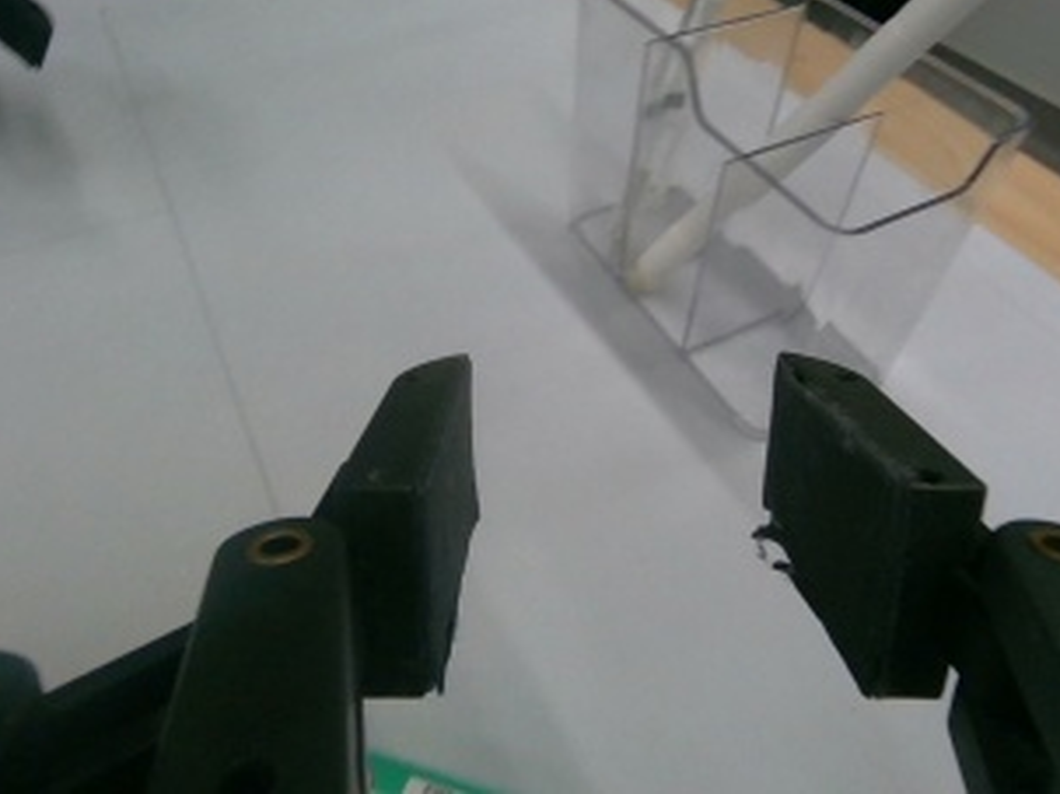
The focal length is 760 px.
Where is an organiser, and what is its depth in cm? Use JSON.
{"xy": [809, 278], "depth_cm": 19.1}
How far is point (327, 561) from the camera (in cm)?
6.5
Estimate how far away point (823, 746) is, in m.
0.186
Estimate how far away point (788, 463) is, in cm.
9.4
